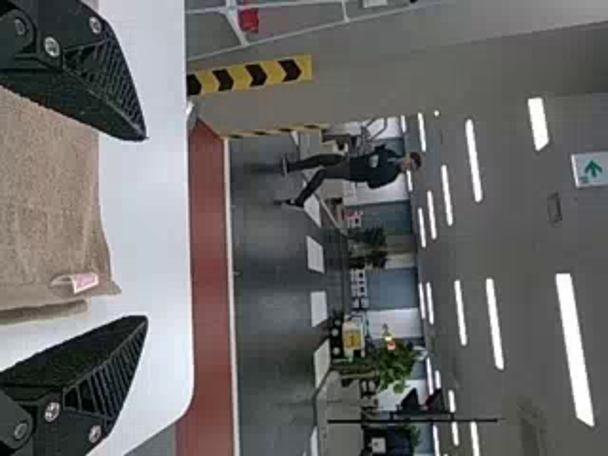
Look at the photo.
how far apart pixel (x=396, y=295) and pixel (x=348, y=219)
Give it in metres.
2.59
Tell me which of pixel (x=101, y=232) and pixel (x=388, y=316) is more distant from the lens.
pixel (x=388, y=316)
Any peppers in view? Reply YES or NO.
NO
